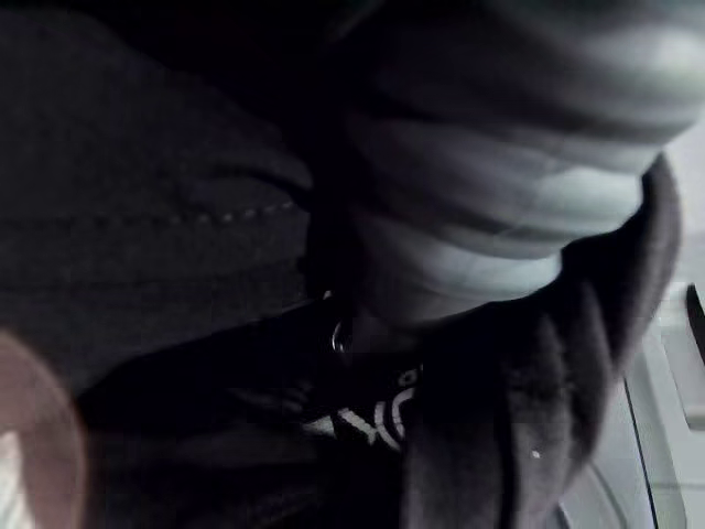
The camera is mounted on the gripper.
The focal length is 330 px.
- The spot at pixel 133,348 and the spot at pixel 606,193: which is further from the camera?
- The spot at pixel 133,348.
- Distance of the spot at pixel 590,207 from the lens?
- ~7 cm.
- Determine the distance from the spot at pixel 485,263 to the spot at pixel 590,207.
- ~2 cm.
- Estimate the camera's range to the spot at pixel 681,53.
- ~8 cm.
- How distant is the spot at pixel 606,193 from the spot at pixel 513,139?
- ~2 cm.
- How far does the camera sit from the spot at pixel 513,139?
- ~7 cm.
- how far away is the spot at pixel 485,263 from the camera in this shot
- ~7 cm.
